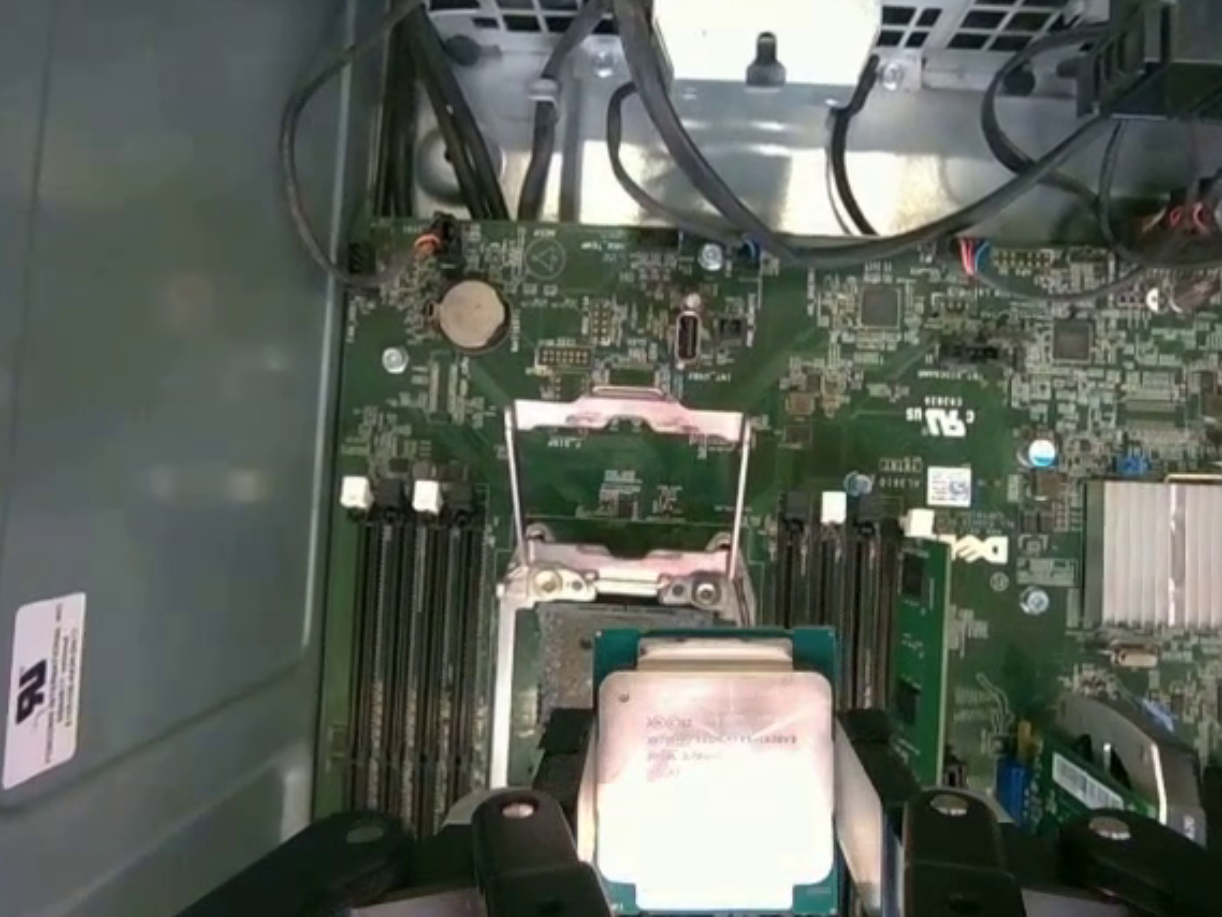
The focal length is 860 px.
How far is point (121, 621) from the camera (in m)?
0.17
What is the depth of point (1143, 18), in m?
0.19
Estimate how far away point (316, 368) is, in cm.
24.8
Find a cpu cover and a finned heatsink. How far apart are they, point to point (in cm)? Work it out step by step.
Cpu cover: at (628, 473), depth ≈ 25.5 cm
Finned heatsink: at (1171, 559), depth ≈ 24.1 cm
Offset in the image plane ≈ 15.7 cm
Depth offset = 25.5 − 24.1 = 1.4 cm
Total distance = √(offset in the image plane² + depth offset²) = √(15.7² + 1.4²) = 15.8 cm
